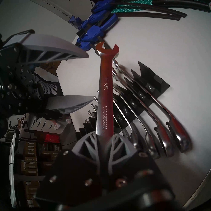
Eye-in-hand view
pixel (33, 175) depth value (inches): 54.0
pixel (145, 94)/the long wrench near (104, 94) closer to camera: long wrench near (104, 94)
pixel (156, 114)–the long wrench near (104, 94) distance (inches): 3.8
